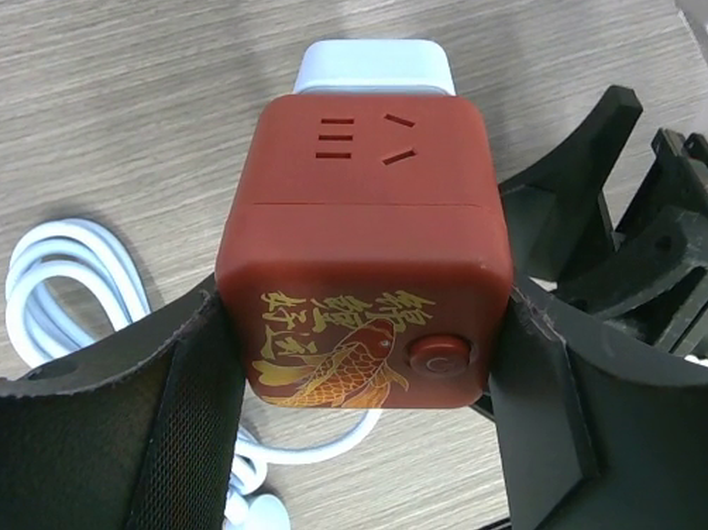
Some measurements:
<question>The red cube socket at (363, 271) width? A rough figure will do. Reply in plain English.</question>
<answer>A gripper closing on the red cube socket at (363, 271) needs an opening of about 6 centimeters.</answer>
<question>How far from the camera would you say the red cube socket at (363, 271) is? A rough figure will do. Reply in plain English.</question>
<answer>The range from the camera to the red cube socket at (363, 271) is 10 centimeters.</answer>
